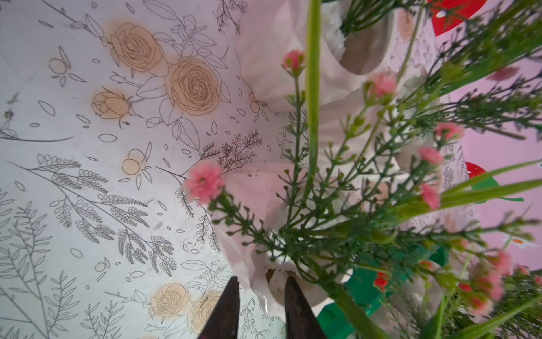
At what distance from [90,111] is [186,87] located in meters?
0.060

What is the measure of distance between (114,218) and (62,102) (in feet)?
0.237

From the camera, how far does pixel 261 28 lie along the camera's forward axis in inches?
4.73

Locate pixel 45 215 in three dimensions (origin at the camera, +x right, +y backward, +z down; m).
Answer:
(-0.132, -0.114, 0.022)

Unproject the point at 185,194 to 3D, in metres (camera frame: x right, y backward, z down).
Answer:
(-0.063, -0.149, 0.014)

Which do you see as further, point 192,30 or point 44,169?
point 192,30

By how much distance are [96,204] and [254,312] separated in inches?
6.47

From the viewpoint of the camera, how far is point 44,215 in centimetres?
11.3

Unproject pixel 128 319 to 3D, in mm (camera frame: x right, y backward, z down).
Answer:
(-101, -140, 100)

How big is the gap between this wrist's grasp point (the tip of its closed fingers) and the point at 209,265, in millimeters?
87

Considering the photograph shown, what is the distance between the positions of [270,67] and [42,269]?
187mm

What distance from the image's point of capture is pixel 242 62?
15.4cm

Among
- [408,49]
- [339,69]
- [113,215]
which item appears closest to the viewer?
[339,69]

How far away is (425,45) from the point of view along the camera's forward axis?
28.8 cm

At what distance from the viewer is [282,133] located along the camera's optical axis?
0.608ft

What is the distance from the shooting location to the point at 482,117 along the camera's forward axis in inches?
5.26

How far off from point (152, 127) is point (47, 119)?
0.174 feet

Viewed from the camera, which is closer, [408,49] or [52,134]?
[52,134]

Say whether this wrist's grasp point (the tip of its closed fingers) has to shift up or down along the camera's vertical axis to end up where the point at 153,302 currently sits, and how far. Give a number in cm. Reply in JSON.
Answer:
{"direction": "down", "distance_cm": 4.1}

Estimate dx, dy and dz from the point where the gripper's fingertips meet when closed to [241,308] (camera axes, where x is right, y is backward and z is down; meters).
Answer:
(-0.022, -0.089, 0.070)

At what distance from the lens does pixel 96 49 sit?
0.116 metres

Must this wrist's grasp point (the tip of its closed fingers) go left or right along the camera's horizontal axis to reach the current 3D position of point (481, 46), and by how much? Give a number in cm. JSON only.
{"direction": "right", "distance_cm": 11.8}

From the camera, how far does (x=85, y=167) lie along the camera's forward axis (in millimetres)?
120

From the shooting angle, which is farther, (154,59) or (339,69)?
(154,59)

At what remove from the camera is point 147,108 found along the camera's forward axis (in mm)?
132

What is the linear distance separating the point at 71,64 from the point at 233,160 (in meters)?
0.113

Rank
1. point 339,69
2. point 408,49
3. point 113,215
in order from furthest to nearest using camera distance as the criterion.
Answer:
point 408,49 > point 113,215 > point 339,69
